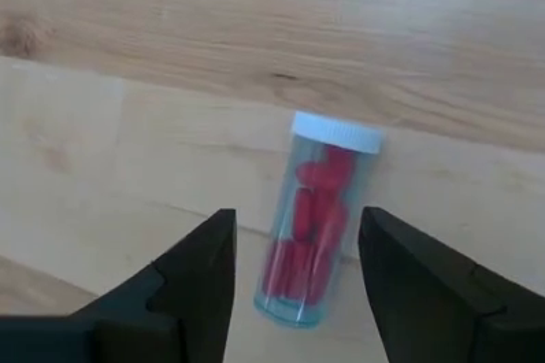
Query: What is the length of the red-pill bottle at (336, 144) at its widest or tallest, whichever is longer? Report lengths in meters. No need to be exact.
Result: 0.06 meters
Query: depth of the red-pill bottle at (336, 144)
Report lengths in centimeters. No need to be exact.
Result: 12 centimeters
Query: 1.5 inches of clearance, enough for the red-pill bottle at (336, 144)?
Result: yes
